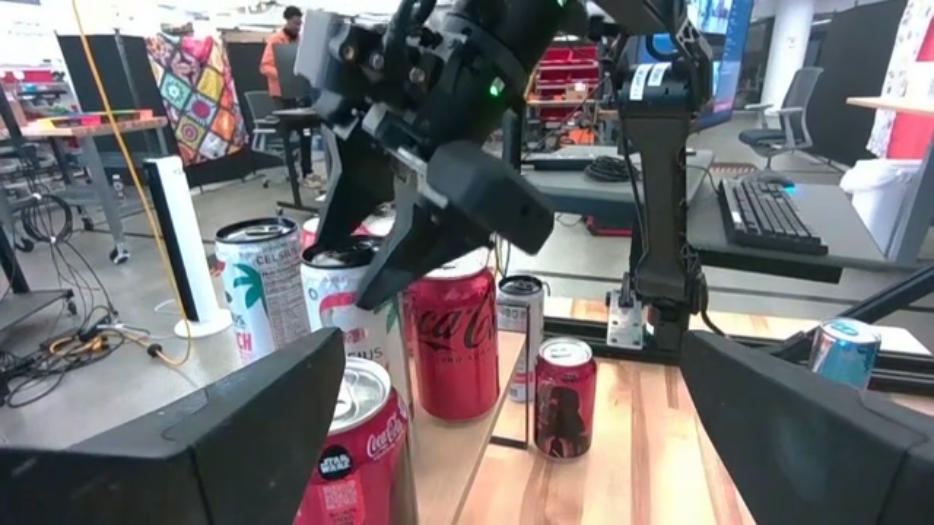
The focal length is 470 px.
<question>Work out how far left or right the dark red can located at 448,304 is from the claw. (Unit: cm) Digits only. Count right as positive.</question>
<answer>-2.6</answer>
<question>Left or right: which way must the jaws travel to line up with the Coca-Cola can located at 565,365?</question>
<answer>right</answer>
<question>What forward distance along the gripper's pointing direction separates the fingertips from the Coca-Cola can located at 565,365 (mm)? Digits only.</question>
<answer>317</answer>
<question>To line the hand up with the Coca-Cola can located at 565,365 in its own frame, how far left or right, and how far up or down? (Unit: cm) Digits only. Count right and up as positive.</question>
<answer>(8.3, -20.0)</answer>
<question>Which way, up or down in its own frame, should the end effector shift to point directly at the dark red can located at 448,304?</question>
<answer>down</answer>
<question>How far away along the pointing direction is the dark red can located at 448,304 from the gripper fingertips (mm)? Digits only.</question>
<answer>200</answer>
